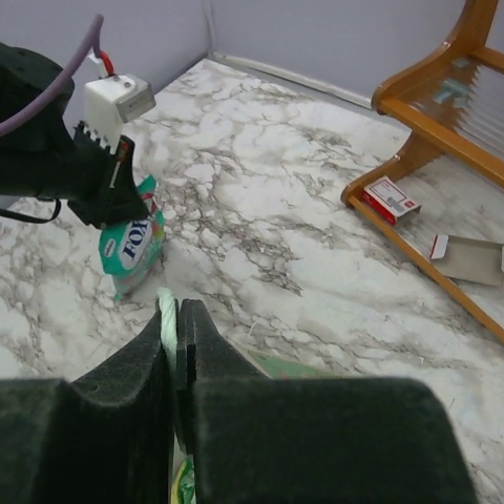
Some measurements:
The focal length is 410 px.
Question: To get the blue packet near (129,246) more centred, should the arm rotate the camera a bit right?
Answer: no

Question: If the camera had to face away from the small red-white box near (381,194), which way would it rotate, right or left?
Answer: left

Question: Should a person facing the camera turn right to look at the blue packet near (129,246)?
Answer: yes

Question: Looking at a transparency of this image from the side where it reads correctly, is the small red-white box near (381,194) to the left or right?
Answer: right

